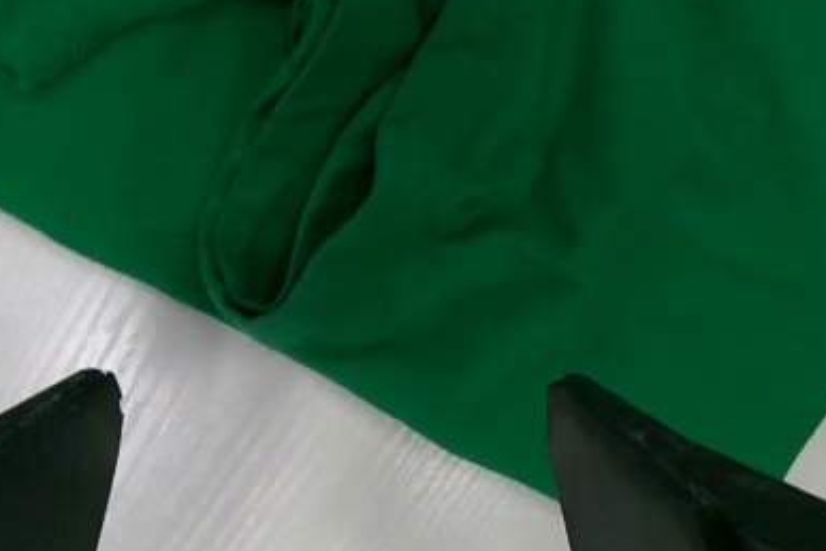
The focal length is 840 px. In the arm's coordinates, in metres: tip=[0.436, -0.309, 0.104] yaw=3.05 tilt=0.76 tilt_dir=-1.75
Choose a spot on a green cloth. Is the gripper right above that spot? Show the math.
Green cloth: at (481, 84)
Spot straight below the gripper: (324, 328)
Offset right in the image ≈ 0.036 m
Offset up in the image ≈ 0.058 m
Image right, in the arm's axes = (cos(yaw), sin(yaw)) = (cos(3.05), sin(3.05)) = (-0.996, 0.091)
Image up, in the arm's axes = (-sin(yaw), cos(yaw)) = (-0.091, -0.996)
Move = offset right × image right + offset up × image up = 0.036 × (-0.996, 0.091) + 0.058 × (-0.091, -0.996) = (-0.041, -0.054) m
Goal = tip + move = (0.436, -0.309) + (-0.041, -0.054) = (0.395, -0.363) m
Length of the move = √((-0.041)² + (-0.054)²) = 0.068 m
Lined up (within 0.02 m)? 0.068 ≥ 0.02, so no
